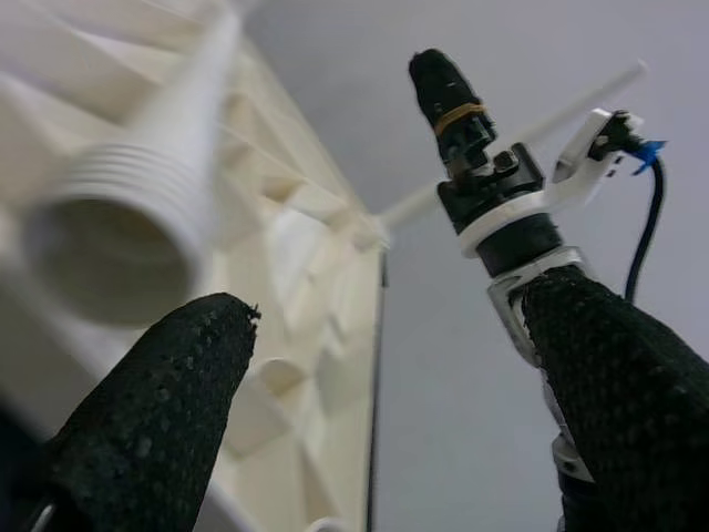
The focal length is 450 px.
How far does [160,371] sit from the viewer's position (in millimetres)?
65

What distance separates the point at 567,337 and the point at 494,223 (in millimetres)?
176

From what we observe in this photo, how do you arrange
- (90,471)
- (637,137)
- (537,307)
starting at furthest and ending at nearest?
(637,137)
(537,307)
(90,471)

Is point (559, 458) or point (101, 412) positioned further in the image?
point (559, 458)

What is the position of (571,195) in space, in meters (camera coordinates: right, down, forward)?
(0.112, -0.037, 0.242)

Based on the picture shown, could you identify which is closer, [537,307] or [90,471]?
[90,471]

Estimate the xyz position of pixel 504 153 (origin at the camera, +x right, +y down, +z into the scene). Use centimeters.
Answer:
(7.9, -6.1, 25.0)

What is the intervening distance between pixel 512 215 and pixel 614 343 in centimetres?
18.5

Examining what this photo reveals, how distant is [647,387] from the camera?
64mm

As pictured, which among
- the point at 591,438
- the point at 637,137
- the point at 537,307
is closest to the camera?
the point at 591,438

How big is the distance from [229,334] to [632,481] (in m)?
0.071

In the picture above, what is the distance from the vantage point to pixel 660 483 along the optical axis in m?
0.060

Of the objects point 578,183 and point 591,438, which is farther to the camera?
point 578,183

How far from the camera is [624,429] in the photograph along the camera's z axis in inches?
2.63

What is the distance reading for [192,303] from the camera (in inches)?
3.49

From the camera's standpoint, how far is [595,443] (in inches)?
2.87

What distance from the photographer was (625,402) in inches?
2.65

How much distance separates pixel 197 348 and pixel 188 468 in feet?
0.060

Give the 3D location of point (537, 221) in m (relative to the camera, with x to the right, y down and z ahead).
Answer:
(0.096, -0.024, 0.248)

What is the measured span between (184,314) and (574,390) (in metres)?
0.071

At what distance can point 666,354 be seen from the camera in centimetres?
6.6

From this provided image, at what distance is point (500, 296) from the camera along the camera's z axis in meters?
0.259
